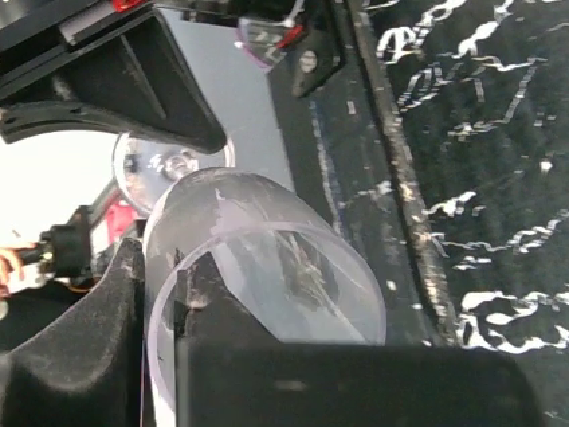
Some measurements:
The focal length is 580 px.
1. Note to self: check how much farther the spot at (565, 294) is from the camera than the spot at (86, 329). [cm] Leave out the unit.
27.1
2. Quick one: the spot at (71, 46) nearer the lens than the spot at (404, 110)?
yes
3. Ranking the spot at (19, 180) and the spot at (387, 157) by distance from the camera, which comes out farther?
spot at (19, 180)
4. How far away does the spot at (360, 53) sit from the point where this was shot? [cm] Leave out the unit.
49.2
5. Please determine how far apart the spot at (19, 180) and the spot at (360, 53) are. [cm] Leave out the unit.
202.3
